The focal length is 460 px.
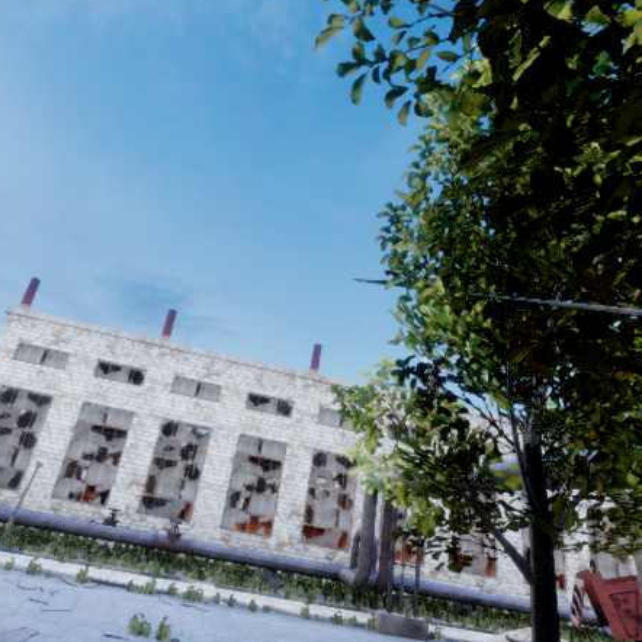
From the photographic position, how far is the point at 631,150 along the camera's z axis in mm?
2207

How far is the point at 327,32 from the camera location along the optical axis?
9.79ft

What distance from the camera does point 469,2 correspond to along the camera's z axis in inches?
128

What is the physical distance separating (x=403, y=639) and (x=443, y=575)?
12.7m

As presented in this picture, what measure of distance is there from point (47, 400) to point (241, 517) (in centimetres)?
1814

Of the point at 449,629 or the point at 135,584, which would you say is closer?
the point at 135,584

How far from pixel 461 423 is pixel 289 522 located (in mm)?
24019

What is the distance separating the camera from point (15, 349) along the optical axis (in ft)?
83.1

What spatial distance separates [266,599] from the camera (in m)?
18.1

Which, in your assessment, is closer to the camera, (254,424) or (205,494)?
(205,494)

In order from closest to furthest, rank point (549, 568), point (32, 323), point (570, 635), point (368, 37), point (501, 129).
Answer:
point (501, 129), point (368, 37), point (549, 568), point (570, 635), point (32, 323)

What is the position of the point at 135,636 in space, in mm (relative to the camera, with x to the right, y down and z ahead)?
(-4290, 7258, 10454)

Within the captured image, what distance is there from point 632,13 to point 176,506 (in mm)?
66417

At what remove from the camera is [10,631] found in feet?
28.7

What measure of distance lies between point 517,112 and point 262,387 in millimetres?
27031

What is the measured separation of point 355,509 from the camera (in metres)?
27.3

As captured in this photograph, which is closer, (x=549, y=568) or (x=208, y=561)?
(x=549, y=568)

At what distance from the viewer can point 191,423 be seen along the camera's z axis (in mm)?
26475

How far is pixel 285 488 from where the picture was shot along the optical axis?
26626mm

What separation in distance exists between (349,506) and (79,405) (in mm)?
28014

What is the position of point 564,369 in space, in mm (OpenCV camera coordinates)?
(2013, 407, 4070)

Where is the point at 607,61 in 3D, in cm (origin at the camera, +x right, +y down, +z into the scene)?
(162, -148, 277)

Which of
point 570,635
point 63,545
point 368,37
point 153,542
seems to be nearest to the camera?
point 368,37
